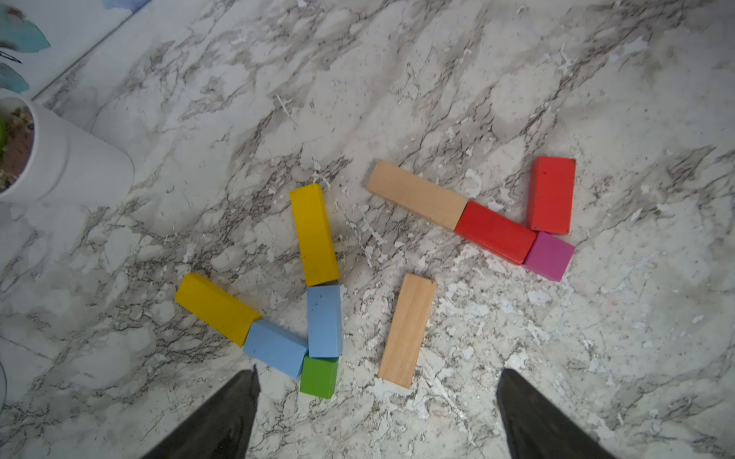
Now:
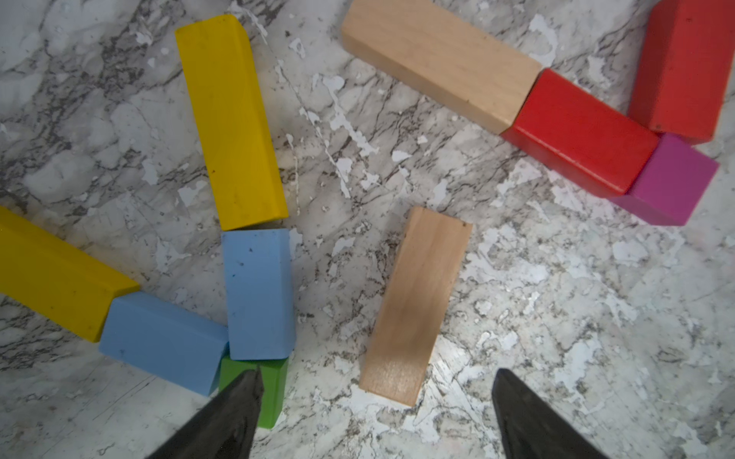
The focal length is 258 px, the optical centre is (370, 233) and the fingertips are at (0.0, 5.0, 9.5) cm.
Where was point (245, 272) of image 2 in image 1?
[318, 308]
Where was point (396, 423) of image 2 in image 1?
[401, 404]
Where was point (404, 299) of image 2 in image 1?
[401, 325]
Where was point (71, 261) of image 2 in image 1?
[233, 302]
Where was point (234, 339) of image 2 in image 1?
[311, 346]
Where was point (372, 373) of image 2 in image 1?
[386, 370]
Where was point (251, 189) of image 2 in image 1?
[322, 265]
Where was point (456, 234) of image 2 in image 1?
[428, 288]
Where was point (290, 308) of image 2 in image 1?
[340, 329]
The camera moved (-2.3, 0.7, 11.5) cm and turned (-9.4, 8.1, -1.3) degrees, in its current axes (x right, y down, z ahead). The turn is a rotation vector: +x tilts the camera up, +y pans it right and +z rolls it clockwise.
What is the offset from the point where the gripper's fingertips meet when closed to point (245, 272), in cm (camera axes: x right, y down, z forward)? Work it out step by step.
Match in image 1: (318, 308)
Lens distortion: small
With the camera's turn undone = (318, 308) rotated by (9.4, -8.1, 1.3) degrees = (280, 264)
Shift in x = 280 - 245 = 35 px
Pixels from centre = 280 - 370 = -90 px
Depth = (focal length * move right - pixels from centre * move ahead) / shift = (258 * (-2.3) - (-90) * 11.5) / 35 = (-593.4 - (-1035)) / 35 = 441.6 / 35 = 12.6 cm
Right of the camera = (x - centre x) * depth / focal length = (245 - 370) * 12.6 / 258 = -6.1 cm
Down from the camera = (y - centre y) * depth / focal length = (272 - 233) * 12.6 / 258 = 1.9 cm
From the fingertips = (right, down, depth) - fingertips = (-6.1, 1.9, 12.6) - (0.0, 5.0, 9.5) = (-6.1, -3.1, 3.1) cm
Is that point where the fingertips would close? no
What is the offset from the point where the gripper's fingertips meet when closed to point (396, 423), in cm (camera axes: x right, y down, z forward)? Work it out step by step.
Match in image 1: (401, 404)
Lens distortion: small
With the camera's turn undone = (401, 404) rotated by (9.4, -8.1, 1.3) degrees = (360, 348)
Shift in y = 348 - 423 = -75 px
Pixels from centre = 348 - 233 = 115 px
Depth = (focal length * move down - pixels from centre * move ahead) / shift = (258 * 0.7 - 115 * 11.5) / (-75) = (180.6 - 1322.5) / (-75) = -1141.9 / (-75) = 15.2 cm
Right of the camera ≈ 1.5 cm
Down from the camera ≈ 10.5 cm
From the fingertips = (right, down, depth) - fingertips = (1.5, 10.5, 15.2) - (0.0, 5.0, 9.5) = (1.5, 5.5, 5.7) cm
Is that point where the fingertips would close? no
